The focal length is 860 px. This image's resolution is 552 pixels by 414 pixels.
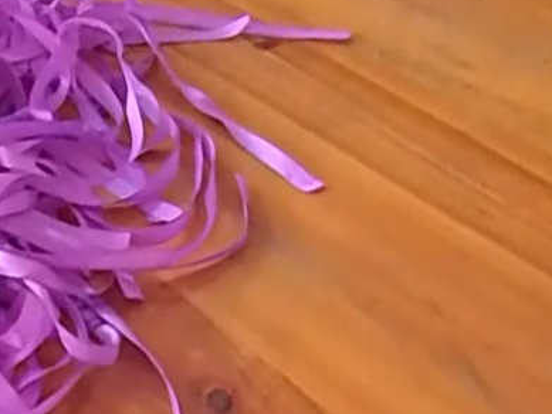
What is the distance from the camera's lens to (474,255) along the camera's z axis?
422mm

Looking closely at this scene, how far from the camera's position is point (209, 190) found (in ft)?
1.40

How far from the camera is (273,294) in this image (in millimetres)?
397

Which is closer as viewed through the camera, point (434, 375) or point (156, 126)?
point (434, 375)

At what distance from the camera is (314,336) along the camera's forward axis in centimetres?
38.3

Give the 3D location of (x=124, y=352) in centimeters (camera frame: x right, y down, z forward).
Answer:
(-6.4, 6.1, 36.5)

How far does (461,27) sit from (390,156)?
0.13m

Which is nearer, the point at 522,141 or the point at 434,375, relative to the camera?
the point at 434,375

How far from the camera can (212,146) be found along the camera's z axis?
0.45 meters

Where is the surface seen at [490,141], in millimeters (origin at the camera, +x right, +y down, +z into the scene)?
(118, -37, 491)

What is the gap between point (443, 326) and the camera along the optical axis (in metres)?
0.39

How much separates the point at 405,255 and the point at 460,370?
0.06 m

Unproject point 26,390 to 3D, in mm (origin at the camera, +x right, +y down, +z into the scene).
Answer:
(-100, 74, 343)

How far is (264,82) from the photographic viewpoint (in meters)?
0.50

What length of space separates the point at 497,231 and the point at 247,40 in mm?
188

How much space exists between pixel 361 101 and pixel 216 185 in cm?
11.6

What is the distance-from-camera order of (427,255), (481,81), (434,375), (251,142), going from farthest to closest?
1. (481,81)
2. (251,142)
3. (427,255)
4. (434,375)

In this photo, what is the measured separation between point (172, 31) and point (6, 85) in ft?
0.37

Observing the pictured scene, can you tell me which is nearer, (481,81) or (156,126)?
(156,126)

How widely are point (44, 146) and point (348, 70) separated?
19.0cm

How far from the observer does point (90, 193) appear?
16.39 inches

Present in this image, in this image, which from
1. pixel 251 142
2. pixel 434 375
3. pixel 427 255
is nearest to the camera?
pixel 434 375

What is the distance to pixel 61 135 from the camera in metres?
0.43
